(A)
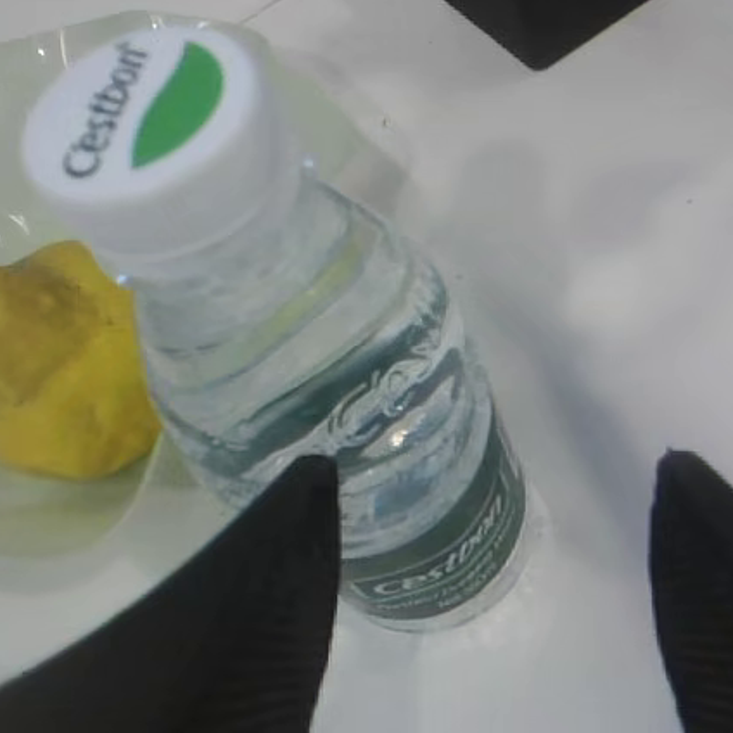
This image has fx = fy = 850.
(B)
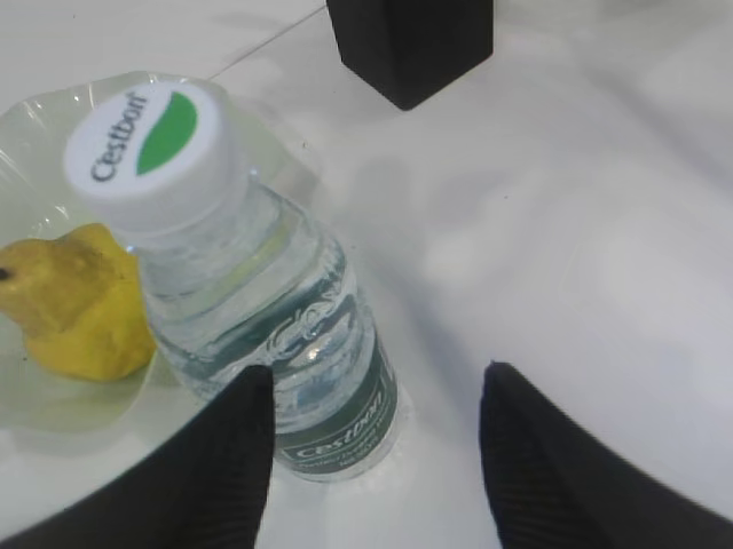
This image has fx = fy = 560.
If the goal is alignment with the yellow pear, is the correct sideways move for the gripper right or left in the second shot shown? Left
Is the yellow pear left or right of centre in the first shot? Left
